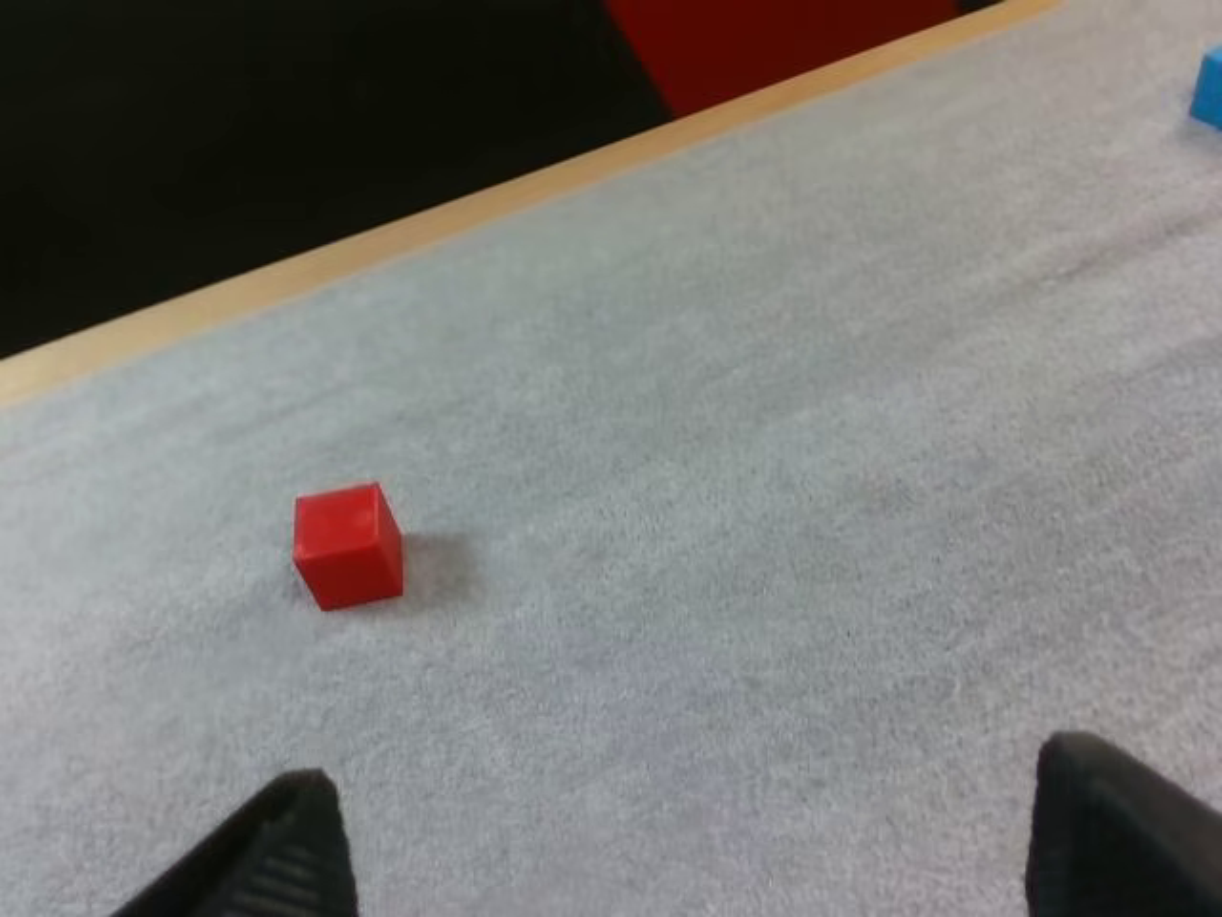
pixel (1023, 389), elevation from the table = 0 millimeters.
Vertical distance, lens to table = 421 millimeters.
